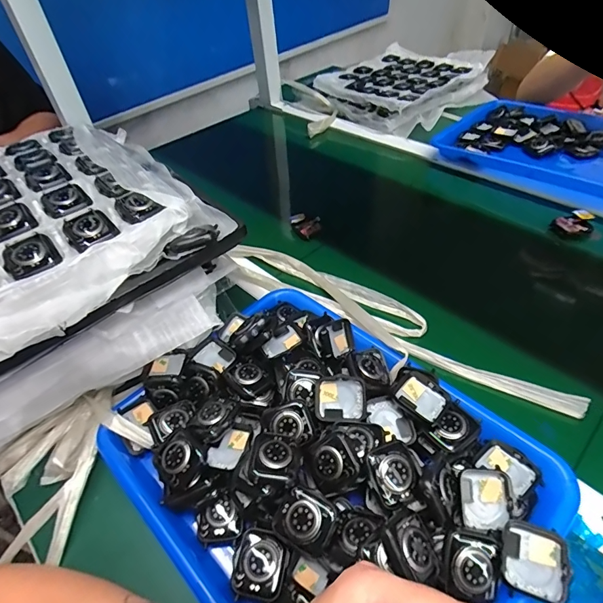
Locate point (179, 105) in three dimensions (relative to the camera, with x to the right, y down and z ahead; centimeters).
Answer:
(-43.0, -69.1, 140.8)

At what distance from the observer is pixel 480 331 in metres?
1.022

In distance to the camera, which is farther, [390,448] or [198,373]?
[198,373]

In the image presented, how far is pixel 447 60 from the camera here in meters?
0.901

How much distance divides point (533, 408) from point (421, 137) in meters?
0.577

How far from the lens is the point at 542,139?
2.115ft

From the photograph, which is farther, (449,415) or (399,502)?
(449,415)

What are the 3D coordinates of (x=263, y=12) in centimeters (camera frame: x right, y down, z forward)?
(-7.4, -56.6, 78.5)

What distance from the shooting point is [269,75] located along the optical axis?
2.844 ft

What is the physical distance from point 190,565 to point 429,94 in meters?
0.841

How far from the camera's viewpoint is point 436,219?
3.069ft

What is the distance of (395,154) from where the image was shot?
805 millimetres

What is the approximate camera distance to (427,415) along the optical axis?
33.1 cm

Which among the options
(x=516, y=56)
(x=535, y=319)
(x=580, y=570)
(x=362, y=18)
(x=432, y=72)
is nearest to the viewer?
(x=580, y=570)

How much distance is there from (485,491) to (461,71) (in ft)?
2.844

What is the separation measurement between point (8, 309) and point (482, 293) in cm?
96.3

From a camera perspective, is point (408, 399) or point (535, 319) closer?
point (408, 399)

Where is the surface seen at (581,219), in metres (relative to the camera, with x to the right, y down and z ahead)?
(0.379, -0.110, 0.541)

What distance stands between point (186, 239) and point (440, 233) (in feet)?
2.436

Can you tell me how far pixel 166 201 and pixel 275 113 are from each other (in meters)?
0.671

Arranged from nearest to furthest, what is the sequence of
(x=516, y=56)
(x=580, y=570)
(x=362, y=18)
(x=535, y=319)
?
(x=580, y=570), (x=535, y=319), (x=362, y=18), (x=516, y=56)

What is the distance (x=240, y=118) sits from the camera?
968 mm

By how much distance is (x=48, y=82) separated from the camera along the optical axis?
1.873 ft
